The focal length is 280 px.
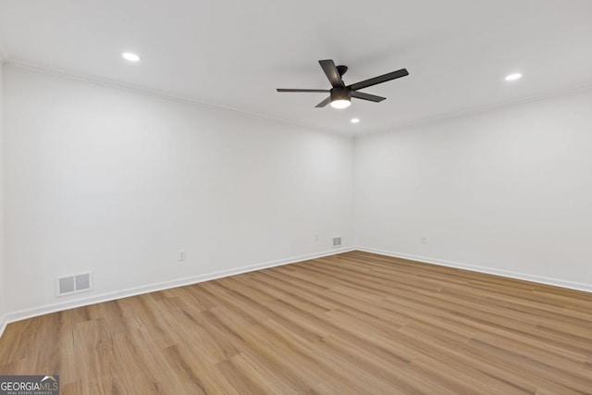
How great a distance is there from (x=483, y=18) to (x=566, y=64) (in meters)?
1.67

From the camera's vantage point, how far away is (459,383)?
182cm

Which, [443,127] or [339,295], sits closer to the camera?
[339,295]

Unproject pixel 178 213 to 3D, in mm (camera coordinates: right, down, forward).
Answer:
(-1660, 221, 3887)

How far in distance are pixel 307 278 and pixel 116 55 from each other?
3.61 m

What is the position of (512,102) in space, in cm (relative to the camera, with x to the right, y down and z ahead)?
(327, -144, 416)

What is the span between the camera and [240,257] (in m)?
4.52

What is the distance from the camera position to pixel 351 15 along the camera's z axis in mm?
2182

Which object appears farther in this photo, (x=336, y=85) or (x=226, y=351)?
(x=336, y=85)

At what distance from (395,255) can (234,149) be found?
12.6 feet

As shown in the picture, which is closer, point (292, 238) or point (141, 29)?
point (141, 29)

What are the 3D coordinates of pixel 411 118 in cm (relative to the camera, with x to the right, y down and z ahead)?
(213, -145, 510)

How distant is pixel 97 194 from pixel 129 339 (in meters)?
1.80

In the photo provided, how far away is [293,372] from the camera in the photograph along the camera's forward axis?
195 centimetres

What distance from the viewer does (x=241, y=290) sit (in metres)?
3.66

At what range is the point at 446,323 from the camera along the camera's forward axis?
2.68 meters

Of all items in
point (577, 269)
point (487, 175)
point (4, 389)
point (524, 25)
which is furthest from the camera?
point (487, 175)

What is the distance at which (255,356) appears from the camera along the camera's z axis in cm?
214

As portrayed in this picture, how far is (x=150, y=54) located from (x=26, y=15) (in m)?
0.88

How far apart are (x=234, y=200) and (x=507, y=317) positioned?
12.3 feet

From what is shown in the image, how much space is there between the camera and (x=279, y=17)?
2.20 metres

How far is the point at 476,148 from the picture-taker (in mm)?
4582

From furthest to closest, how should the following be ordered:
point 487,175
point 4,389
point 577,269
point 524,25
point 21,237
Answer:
point 487,175
point 577,269
point 21,237
point 524,25
point 4,389
